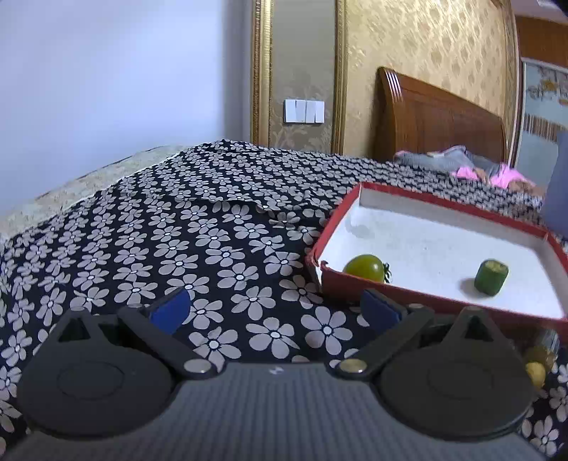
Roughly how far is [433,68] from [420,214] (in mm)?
1466

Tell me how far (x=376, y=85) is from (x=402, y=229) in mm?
1074

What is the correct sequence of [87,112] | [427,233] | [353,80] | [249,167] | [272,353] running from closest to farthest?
[272,353] → [427,233] → [249,167] → [87,112] → [353,80]

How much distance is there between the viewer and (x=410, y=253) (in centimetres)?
25.4

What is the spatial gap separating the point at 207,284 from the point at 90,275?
119mm

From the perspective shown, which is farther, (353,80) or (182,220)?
(353,80)

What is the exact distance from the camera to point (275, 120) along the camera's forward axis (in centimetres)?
92.3

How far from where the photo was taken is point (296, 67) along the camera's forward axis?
2.833 ft

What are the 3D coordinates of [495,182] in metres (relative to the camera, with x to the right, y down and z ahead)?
(1.240, -0.242, 1.093)

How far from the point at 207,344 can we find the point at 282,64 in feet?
3.146

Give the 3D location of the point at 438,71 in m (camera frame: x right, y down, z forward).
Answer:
(0.997, -0.944, 1.188)

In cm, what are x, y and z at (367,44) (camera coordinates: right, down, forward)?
(42.6, -84.1, 95.8)

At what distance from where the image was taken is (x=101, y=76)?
0.624m

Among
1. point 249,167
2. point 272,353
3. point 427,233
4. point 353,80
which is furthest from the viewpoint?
point 353,80

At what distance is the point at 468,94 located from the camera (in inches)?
54.26

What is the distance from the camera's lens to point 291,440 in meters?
0.038

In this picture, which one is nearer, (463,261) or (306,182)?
(463,261)

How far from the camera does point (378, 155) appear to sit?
3.861 ft

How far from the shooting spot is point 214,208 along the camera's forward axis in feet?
1.118

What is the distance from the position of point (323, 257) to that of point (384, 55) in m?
1.264

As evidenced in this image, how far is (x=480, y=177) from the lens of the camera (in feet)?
2.798

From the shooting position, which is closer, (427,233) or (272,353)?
(272,353)

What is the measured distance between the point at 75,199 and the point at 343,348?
48.8 centimetres
